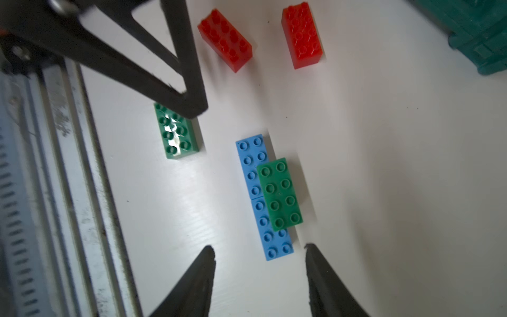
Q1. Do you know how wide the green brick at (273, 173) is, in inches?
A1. approx. 1.2 in

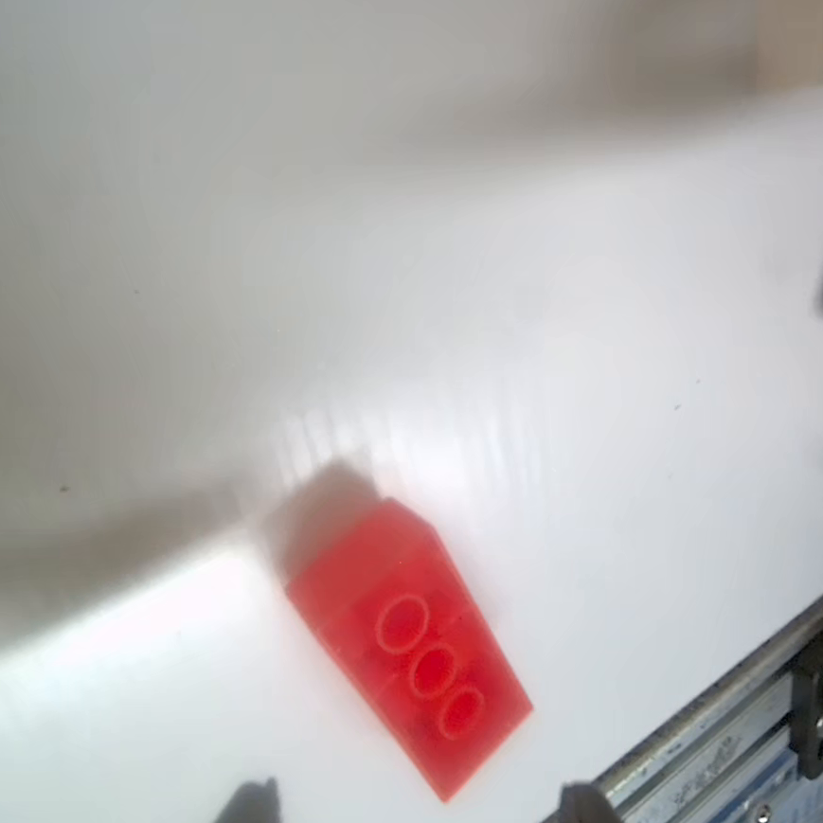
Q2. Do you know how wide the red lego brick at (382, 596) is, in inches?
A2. approx. 1.2 in

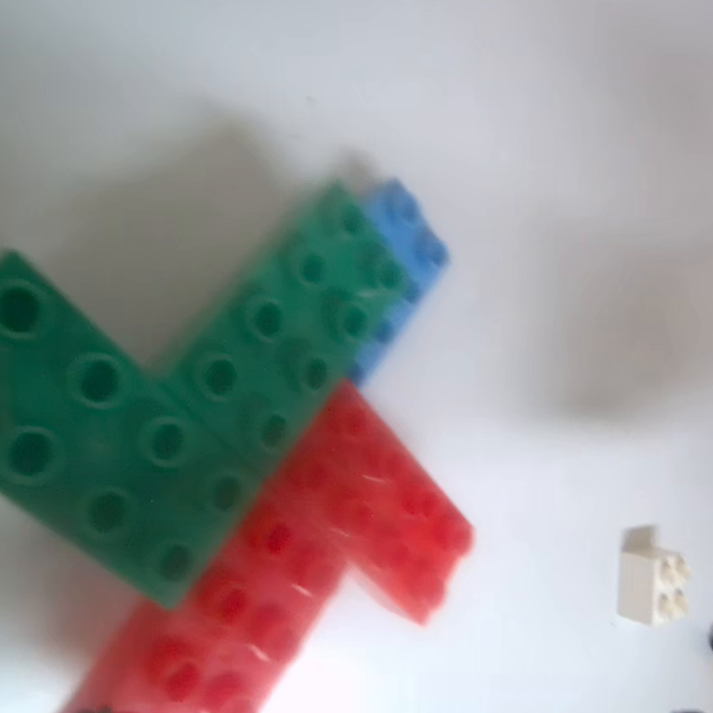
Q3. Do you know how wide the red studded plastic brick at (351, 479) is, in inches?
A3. approx. 1.2 in

